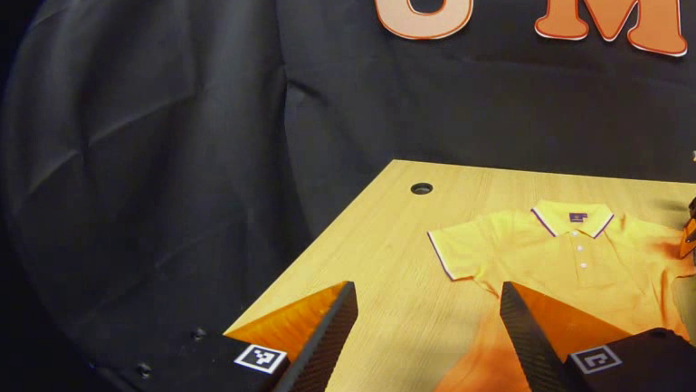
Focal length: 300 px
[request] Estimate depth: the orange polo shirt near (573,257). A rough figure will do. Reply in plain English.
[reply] The camera is 38 cm from the orange polo shirt near (573,257).
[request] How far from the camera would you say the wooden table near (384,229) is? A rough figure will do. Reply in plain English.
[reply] It's about 61 cm away.
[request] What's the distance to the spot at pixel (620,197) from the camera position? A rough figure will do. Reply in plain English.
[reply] Somewhere near 46 cm.
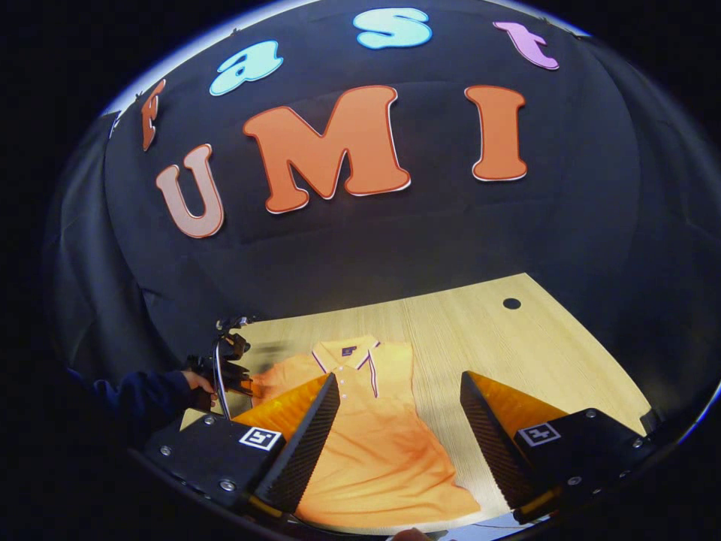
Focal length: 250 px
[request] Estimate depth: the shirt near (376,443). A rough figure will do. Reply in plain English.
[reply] The camera is 32 cm from the shirt near (376,443).
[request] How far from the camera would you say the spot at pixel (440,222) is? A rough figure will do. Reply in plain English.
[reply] It's about 57 cm away.
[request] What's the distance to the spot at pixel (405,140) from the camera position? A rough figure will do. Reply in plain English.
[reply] Somewhere near 45 cm.
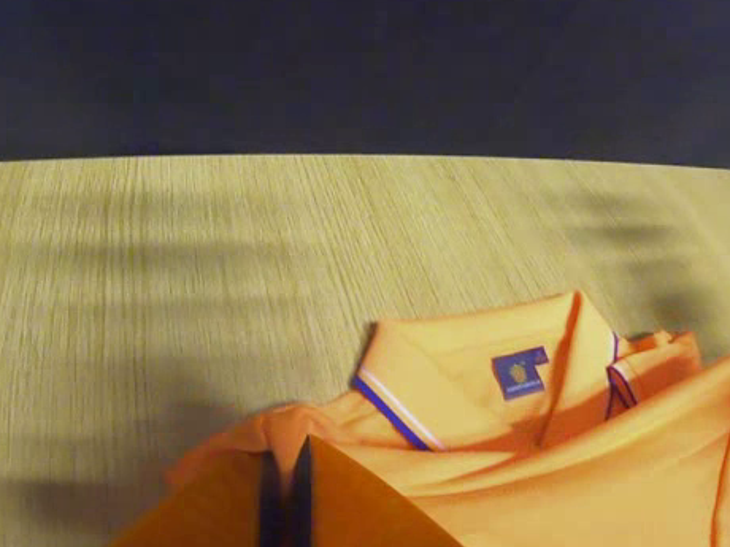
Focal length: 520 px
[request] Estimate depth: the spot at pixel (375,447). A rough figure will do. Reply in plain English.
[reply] The camera is 25 cm from the spot at pixel (375,447).
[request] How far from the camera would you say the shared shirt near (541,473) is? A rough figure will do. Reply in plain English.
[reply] It's about 24 cm away.
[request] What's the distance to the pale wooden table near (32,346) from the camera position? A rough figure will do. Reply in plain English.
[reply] Somewhere near 24 cm.
